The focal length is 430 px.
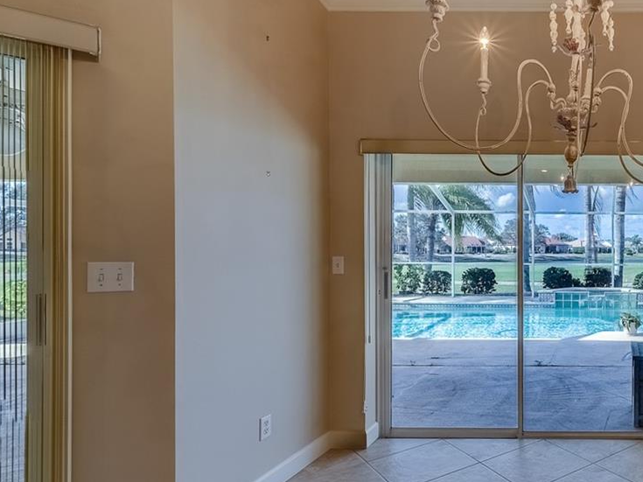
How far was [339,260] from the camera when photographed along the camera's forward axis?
290 centimetres

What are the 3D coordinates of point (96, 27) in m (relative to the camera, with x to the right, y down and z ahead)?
(-0.78, -0.80, 1.84)

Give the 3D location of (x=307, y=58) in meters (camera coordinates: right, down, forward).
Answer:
(-0.02, -1.12, 2.72)

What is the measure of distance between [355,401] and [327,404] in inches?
7.2

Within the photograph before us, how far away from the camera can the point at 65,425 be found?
1.81 meters

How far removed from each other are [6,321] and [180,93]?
1036mm

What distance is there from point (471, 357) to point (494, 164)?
1.52 m

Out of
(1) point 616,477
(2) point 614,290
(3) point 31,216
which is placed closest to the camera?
(3) point 31,216

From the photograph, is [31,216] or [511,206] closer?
[31,216]

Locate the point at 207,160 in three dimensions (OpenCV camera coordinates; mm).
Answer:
(-448, -359, 2088)

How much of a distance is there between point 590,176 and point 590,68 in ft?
6.37

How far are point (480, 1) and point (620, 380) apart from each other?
286 centimetres

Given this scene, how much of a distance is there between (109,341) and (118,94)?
37.4 inches

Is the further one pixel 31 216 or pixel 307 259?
pixel 307 259

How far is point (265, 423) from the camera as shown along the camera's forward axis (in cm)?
241

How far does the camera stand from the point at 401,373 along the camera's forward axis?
11.3ft

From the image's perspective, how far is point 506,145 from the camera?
8.52ft

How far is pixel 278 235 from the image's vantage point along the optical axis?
8.20ft

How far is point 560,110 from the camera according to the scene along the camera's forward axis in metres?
1.20

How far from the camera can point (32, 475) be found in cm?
178

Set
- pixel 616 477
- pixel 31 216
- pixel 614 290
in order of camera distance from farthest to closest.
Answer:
pixel 614 290 → pixel 616 477 → pixel 31 216

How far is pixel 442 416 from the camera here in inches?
119
